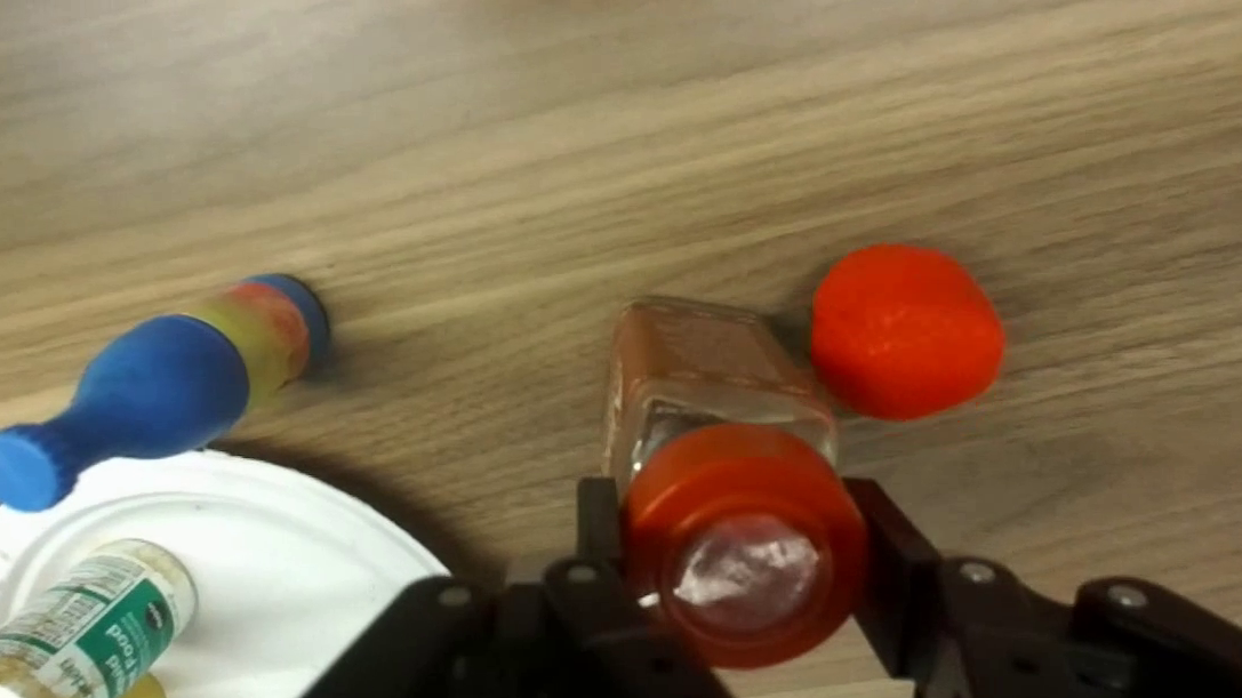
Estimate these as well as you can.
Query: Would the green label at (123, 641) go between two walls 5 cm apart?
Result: Yes
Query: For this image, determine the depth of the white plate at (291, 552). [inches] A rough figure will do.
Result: 11 in
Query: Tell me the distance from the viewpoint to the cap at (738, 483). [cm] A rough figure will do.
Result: 14 cm
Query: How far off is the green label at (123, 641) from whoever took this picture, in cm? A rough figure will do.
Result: 26 cm
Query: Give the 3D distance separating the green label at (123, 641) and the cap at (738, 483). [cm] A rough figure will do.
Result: 22 cm
